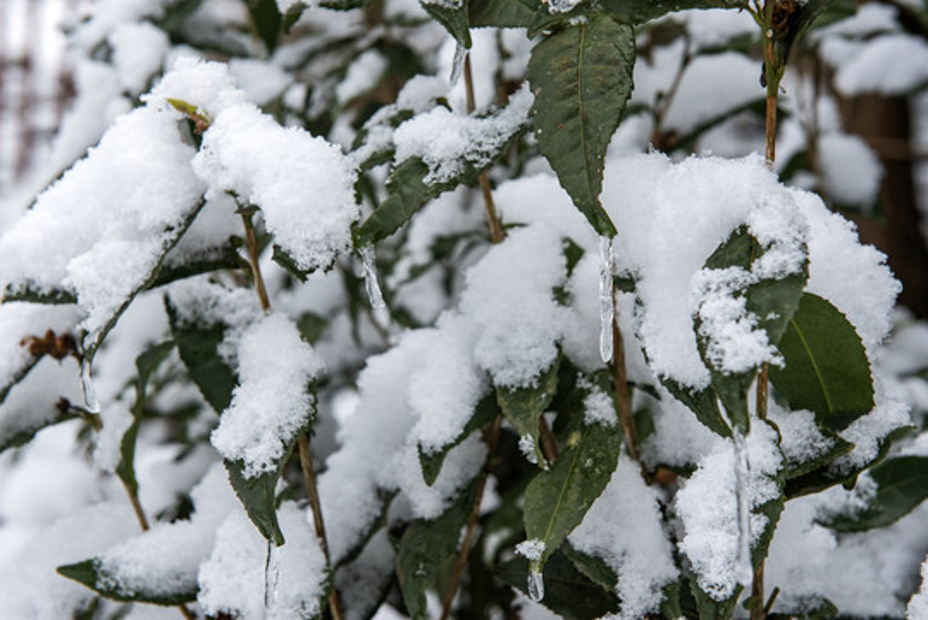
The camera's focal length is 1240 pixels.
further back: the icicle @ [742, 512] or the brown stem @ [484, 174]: The brown stem
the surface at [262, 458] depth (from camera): 41.2 cm
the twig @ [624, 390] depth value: 44.3 cm
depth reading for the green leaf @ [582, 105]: 37.7 cm
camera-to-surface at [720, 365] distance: 34.9 cm
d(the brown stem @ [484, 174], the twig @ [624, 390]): 9.9 cm
